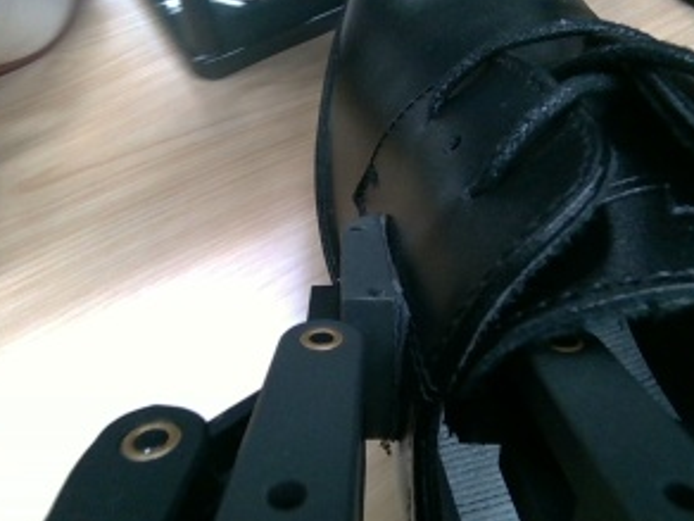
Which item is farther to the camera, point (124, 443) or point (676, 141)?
point (676, 141)

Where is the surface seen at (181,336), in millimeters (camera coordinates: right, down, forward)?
(-68, 31, 216)

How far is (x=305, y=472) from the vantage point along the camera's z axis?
54 mm

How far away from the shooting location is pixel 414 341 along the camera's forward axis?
0.278 ft

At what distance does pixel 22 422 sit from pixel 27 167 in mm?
114

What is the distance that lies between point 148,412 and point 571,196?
65 millimetres

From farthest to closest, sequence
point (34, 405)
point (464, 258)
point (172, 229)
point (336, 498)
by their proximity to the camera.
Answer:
point (172, 229), point (34, 405), point (464, 258), point (336, 498)

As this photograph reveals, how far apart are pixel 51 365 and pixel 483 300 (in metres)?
0.195

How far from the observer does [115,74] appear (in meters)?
0.260

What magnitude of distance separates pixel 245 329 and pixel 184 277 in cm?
3.6

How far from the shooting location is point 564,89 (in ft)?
0.276

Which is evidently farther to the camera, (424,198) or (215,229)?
(215,229)

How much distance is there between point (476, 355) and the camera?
75mm

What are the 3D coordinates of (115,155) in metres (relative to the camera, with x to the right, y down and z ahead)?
(-0.109, -0.049, 0.243)

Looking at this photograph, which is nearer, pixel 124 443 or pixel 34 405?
pixel 124 443

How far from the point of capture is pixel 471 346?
2.95 inches

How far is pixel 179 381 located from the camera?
8.24 inches

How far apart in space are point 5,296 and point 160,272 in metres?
0.062

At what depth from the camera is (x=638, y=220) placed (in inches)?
2.95

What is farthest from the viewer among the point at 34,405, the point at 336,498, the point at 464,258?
the point at 34,405

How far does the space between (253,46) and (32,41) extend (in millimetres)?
109

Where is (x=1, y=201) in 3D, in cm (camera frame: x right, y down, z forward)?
(-15.4, -2.7, 23.1)

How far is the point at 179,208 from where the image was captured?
9.30 inches
